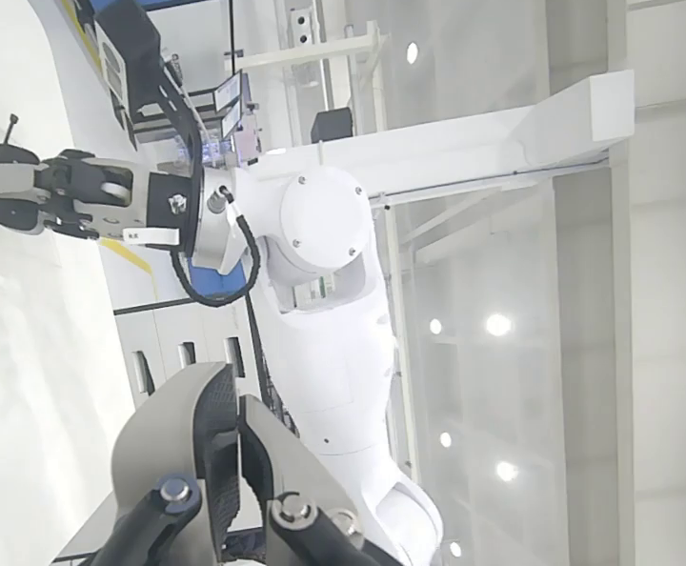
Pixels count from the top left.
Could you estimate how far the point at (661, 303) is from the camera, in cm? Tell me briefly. The z-distance from the camera to the point at (661, 303) is 288.9 centimeters.
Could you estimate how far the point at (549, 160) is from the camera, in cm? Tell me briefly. The z-distance from the camera to the point at (549, 160) is 322.0 centimeters.
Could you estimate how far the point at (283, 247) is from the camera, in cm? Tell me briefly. The z-distance from the camera to the point at (283, 247) is 33.3 centimeters.
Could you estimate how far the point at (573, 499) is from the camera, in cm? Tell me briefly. The z-distance from the camera to the point at (573, 499) is 331.2 centimeters.
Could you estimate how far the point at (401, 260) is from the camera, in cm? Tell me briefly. The z-distance from the camera to the point at (401, 260) is 511.6 centimeters.
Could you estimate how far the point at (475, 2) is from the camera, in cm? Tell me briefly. The z-distance from the camera to the point at (475, 2) is 397.6 centimeters.
